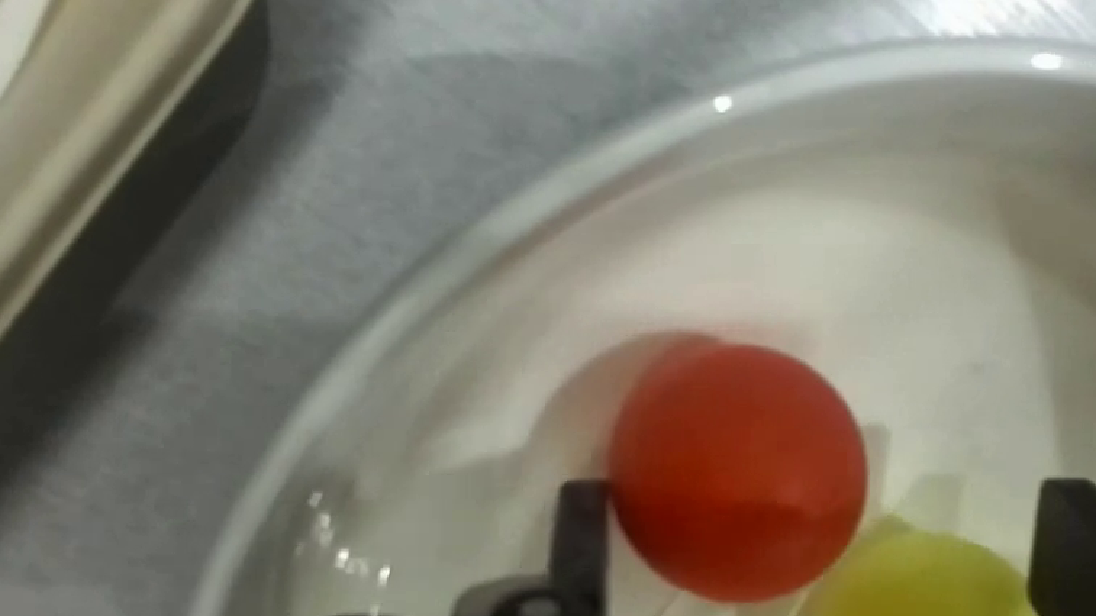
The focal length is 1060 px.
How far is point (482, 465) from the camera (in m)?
0.17
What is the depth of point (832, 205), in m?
0.16
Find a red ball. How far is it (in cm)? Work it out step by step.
Pixel: (734, 447)
Edge pixels: (613, 432), (859, 514)
Size in the image = √((859 - 613)² + (514 - 432)²) = 259 px
True size ≈ 3.9 cm
Distance = focal length · true size / size in the image = 1060 · 3.9 / 259 = 16.0 cm
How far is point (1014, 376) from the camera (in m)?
0.18
